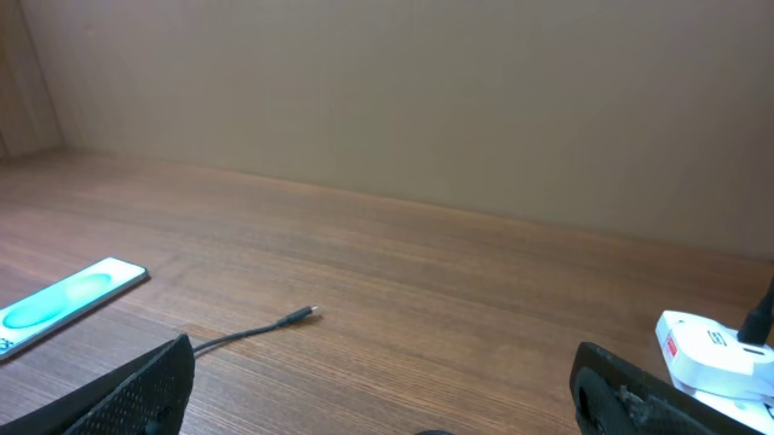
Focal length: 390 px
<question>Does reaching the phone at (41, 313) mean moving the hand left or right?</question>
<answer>left</answer>
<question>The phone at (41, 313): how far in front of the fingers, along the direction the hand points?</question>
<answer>about 8.7 inches</answer>
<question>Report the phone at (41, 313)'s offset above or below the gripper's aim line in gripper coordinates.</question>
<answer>down: 6.5 inches</answer>
